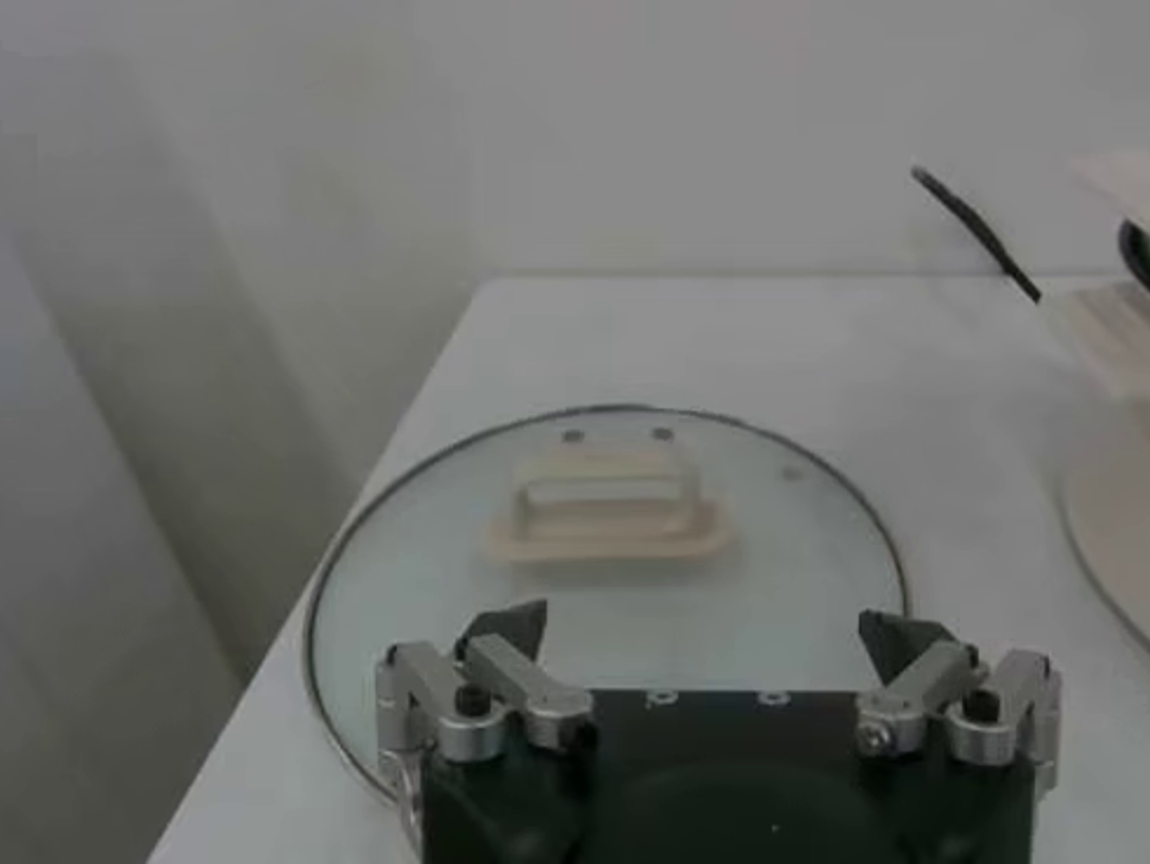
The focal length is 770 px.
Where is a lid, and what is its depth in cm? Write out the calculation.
Location: (702, 550)
Opposite edges: (307, 635), (874, 516)
Size in pixels = √((874 - 307)² + (635 - 516)²) = 579 px
Actual size ≈ 28.4 cm
Depth = focal length × actual size / size in pixels = 770 × 28.4 / 579 = 37.8 cm
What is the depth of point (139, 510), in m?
0.649
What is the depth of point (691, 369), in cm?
53.9
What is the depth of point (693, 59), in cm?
56.5
